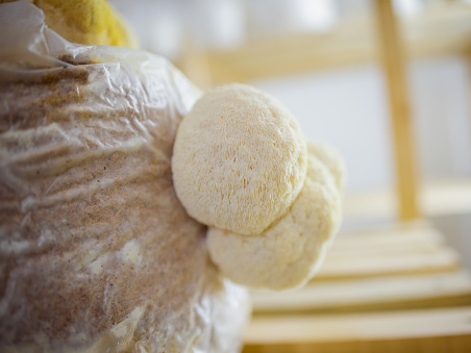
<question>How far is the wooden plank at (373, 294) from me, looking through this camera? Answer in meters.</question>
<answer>Around 0.382 metres.</answer>
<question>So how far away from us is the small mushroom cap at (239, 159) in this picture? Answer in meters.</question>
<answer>The camera is 0.232 metres from the small mushroom cap at (239, 159).</answer>
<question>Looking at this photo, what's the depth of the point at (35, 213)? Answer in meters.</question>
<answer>Somewhere near 0.219 metres.</answer>
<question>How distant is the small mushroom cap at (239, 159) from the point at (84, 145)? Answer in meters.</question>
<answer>Roughly 0.095 metres in a straight line.</answer>
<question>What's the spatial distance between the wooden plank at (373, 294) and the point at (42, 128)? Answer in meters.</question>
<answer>Estimated: 0.331 metres.</answer>
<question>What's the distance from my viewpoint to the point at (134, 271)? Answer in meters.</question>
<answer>Estimated at 0.233 metres.</answer>
